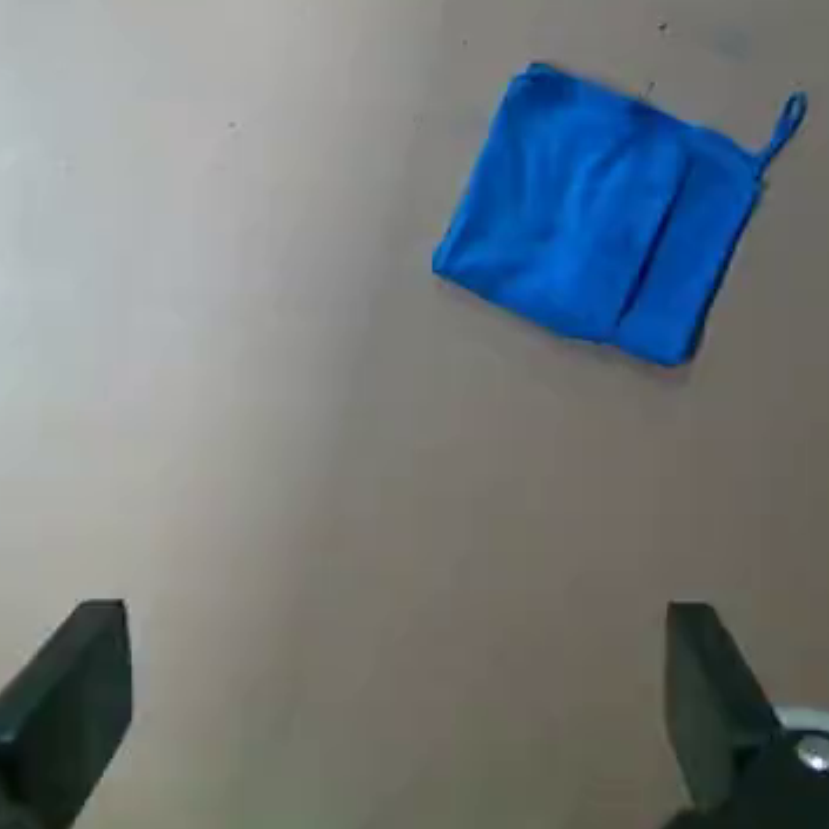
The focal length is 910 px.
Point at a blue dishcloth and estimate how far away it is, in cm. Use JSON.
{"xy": [604, 207], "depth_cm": 56.5}
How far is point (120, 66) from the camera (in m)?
0.572
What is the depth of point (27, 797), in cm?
10.6
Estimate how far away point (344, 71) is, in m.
0.568
